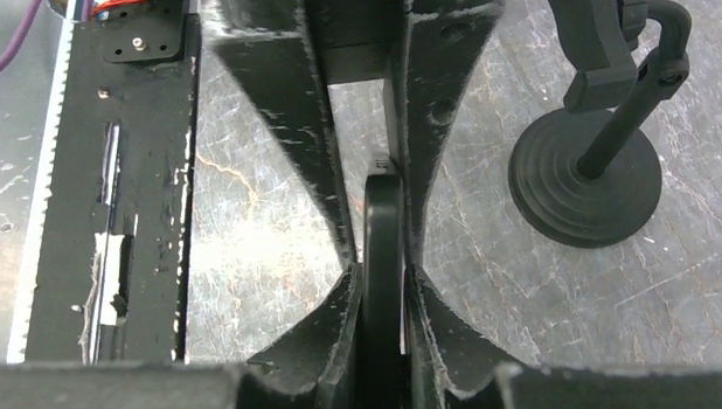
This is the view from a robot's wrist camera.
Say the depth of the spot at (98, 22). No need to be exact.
48 centimeters

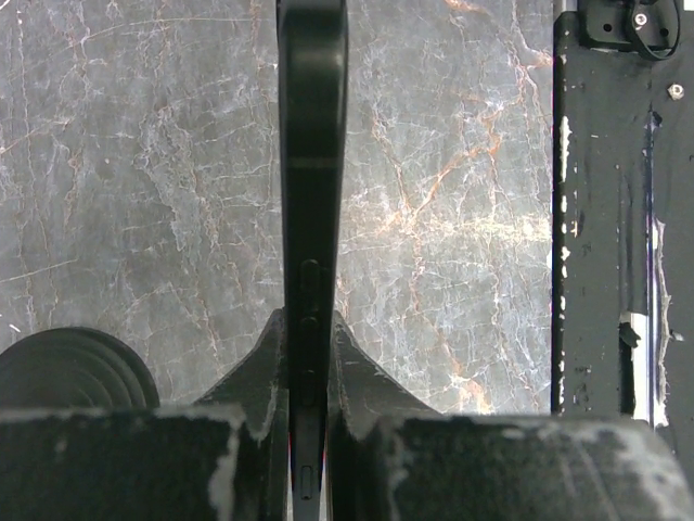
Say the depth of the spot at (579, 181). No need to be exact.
33 centimeters

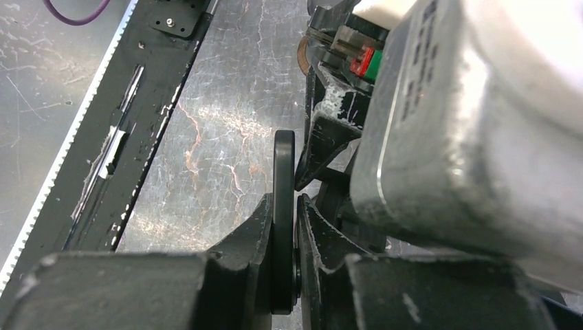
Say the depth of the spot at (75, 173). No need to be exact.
40 centimeters

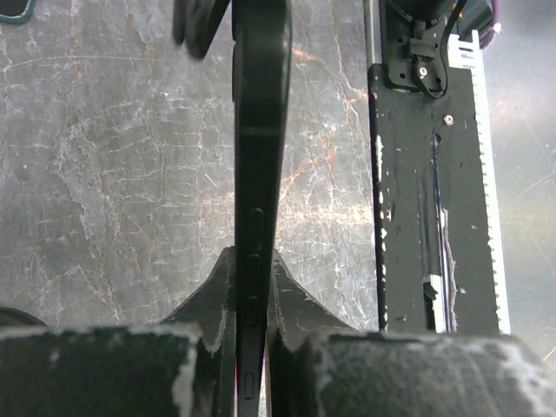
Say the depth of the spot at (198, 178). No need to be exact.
32 centimeters

